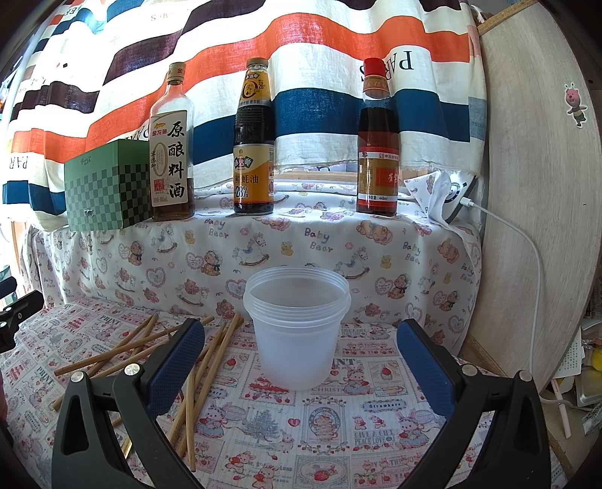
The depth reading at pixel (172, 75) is 0.230 m.
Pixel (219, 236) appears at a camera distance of 0.284 m.
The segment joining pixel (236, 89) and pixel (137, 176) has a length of 0.209 m.
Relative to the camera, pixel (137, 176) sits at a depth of 0.278 m.
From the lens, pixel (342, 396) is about 0.194 m away.
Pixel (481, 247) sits 0.273 m from the camera.
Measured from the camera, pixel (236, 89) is 0.294 m away.
